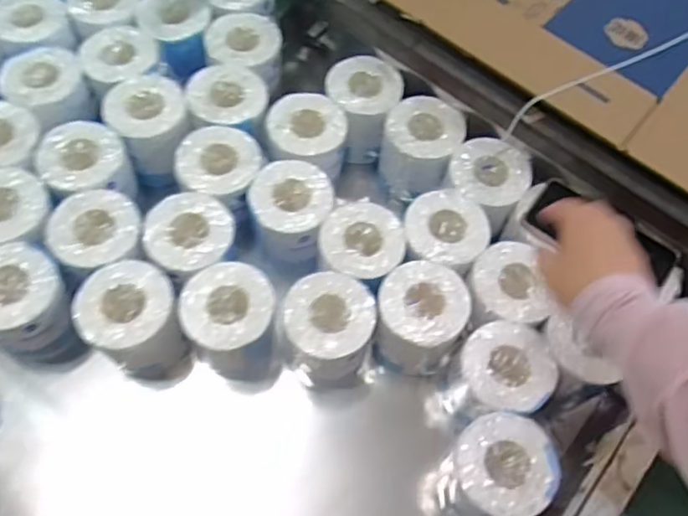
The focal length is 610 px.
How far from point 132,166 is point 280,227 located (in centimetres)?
21.4

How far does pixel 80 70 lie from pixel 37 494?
0.524 meters

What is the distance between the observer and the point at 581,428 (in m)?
0.709

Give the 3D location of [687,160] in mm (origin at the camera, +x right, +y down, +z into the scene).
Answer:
(388, -110, 689)

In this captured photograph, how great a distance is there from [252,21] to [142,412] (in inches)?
21.31

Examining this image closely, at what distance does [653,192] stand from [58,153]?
69.1 centimetres

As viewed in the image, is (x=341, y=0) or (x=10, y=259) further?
(x=341, y=0)

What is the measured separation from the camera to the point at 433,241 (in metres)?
0.696

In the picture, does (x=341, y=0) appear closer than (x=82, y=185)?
No

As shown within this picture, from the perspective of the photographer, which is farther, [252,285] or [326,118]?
[326,118]

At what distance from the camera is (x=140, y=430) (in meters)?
0.768

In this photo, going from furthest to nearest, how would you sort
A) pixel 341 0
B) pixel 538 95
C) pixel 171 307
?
pixel 341 0
pixel 538 95
pixel 171 307

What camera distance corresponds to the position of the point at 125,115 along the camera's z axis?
74.9cm

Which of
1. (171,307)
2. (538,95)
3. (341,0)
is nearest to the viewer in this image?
(171,307)

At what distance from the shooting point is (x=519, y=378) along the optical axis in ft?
2.059

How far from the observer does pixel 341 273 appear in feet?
2.178

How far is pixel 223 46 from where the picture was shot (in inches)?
31.72

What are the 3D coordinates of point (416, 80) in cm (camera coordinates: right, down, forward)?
(9.5, -23.3, 80.2)

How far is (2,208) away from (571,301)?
23.90 inches

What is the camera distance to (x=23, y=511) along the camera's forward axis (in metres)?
0.710

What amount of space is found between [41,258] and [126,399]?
0.213m

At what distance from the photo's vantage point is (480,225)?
70.7 centimetres

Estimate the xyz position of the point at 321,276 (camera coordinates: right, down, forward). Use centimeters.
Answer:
(-2.4, 2.0, 66.2)
